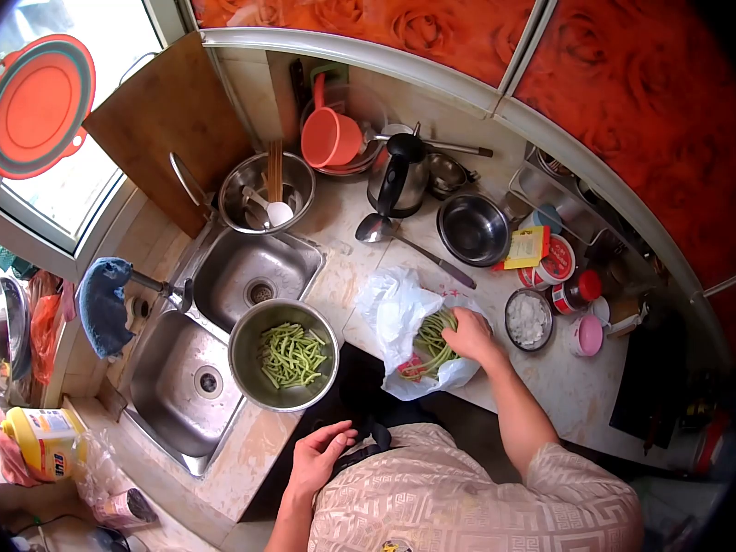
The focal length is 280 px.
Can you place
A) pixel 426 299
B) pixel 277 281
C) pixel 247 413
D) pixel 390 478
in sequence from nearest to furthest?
1. pixel 390 478
2. pixel 426 299
3. pixel 247 413
4. pixel 277 281

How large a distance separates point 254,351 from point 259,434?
0.665 feet

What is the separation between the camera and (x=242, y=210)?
707 millimetres

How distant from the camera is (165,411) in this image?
69.3 centimetres

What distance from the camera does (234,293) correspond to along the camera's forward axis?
80.2cm

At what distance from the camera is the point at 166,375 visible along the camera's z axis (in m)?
0.734

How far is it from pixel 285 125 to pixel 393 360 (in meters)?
0.607

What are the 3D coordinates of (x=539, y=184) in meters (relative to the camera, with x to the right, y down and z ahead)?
(0.379, -0.200, 0.517)

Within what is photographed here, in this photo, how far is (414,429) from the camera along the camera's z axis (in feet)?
1.655

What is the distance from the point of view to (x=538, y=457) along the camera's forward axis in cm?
27.7

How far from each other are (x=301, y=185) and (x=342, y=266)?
0.229 meters

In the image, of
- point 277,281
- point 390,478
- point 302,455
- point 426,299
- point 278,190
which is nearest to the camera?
point 390,478

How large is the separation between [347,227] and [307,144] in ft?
0.798

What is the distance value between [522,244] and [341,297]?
457mm

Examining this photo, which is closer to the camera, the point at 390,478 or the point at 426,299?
the point at 390,478

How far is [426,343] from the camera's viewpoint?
0.598 metres

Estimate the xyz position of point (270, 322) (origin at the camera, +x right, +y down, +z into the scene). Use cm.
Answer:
(-22.1, 10.7, 61.1)

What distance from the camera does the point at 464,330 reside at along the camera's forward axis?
459 mm

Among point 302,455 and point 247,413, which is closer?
point 302,455

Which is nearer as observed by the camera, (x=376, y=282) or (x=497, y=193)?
(x=376, y=282)

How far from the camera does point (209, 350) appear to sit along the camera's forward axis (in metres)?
0.790

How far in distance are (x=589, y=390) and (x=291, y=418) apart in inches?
30.66

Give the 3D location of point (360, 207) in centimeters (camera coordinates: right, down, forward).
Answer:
(-2.0, -17.8, 72.3)
